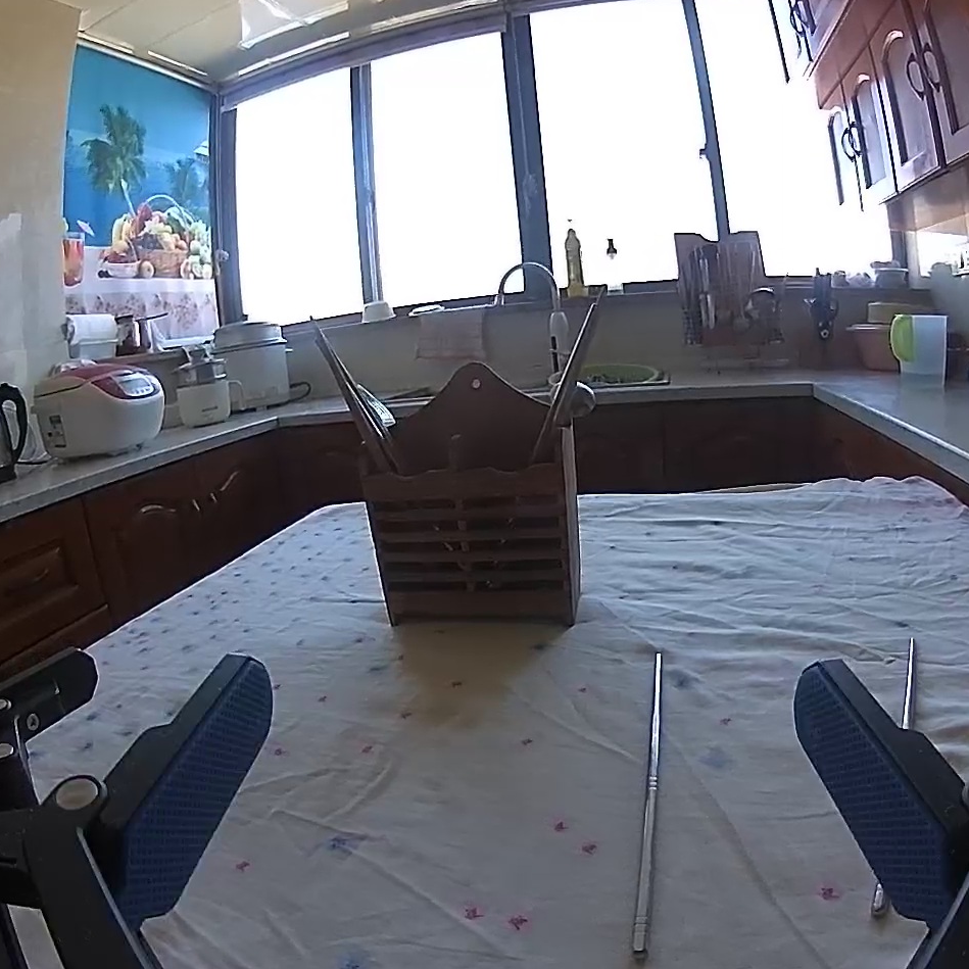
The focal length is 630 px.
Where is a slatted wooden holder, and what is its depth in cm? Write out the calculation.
Location: (467, 544)
Opposite edges: (470, 365), (470, 618)
Span in pixels = 618 - 365 = 253 px
Actual span ~ 19.1 cm
Distance = focal length * actual span / span in pixels = 630 * 19.1 / 253 = 47.6 cm
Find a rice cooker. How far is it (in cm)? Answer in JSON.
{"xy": [93, 406], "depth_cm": 115.8}
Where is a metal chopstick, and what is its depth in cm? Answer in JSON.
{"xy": [875, 909], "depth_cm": 16.2}
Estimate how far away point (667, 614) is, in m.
0.434
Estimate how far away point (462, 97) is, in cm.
208.0
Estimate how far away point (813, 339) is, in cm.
167.7
